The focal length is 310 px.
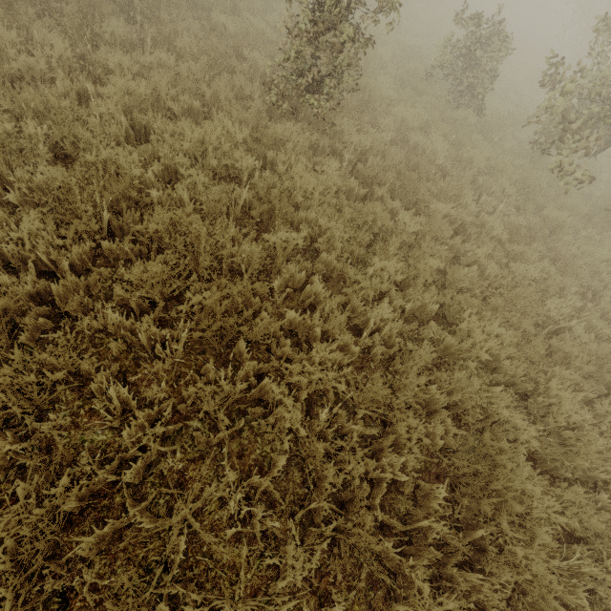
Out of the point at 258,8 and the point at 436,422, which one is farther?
the point at 258,8

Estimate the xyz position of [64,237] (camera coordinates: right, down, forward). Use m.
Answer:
(-2.63, -0.75, 3.34)

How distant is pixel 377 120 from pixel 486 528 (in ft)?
23.9

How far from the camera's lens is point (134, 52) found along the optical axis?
230 inches

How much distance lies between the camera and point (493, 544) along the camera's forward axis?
2713mm

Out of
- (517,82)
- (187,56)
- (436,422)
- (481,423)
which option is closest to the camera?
(436,422)

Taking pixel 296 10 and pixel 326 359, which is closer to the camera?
pixel 326 359

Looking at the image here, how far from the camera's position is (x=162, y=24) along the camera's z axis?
558 cm

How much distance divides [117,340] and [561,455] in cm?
473

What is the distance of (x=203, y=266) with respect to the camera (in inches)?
129

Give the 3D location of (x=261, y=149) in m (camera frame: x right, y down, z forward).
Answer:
(-0.70, -2.46, 4.81)

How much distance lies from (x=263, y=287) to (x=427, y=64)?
1124 centimetres

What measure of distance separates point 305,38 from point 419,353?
4782 mm

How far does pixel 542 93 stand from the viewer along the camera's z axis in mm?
13703

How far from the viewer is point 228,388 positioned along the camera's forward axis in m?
2.53

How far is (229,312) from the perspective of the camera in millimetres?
3240

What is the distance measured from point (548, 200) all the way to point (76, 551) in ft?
31.8

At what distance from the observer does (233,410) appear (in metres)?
2.88

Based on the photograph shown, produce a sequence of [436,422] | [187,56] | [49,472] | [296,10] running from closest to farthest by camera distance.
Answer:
[49,472]
[436,422]
[187,56]
[296,10]

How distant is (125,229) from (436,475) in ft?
14.1

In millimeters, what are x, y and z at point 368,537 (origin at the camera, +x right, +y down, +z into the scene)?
(477, 1746, 2295)

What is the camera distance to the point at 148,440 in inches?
93.1
